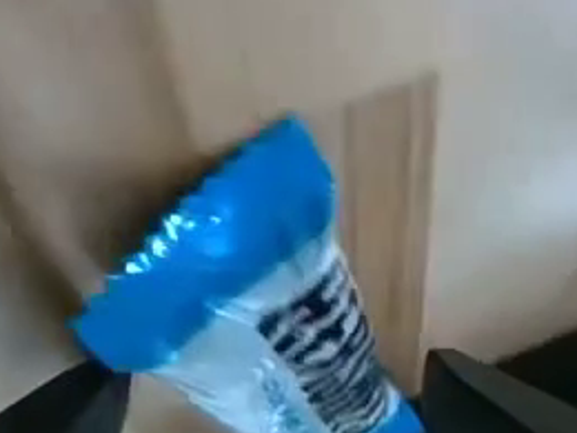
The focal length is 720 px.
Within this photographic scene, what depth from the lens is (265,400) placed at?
0.330 ft

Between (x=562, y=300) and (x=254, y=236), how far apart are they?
85 mm

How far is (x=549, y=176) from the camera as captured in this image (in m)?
0.11

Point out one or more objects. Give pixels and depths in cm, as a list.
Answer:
- blue-and-white mini bar [247,325]: 8.8 cm

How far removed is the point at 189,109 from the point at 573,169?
2.51 inches

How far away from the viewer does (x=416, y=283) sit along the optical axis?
0.12m

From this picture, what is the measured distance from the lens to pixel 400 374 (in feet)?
0.46

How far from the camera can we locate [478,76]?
90mm

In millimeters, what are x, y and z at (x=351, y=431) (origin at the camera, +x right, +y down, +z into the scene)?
(11, 37, 123)

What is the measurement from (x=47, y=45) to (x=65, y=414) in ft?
0.13

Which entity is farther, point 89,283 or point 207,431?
point 207,431

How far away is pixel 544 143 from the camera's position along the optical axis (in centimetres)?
10.4

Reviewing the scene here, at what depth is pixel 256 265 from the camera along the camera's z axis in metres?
0.08

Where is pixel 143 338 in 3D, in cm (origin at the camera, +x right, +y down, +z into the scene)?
(-1.8, 1.5, 8.5)

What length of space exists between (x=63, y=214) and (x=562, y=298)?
0.333 ft

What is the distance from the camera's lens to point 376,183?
97 millimetres

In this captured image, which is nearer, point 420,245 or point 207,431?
point 420,245

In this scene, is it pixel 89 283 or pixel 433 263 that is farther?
pixel 433 263
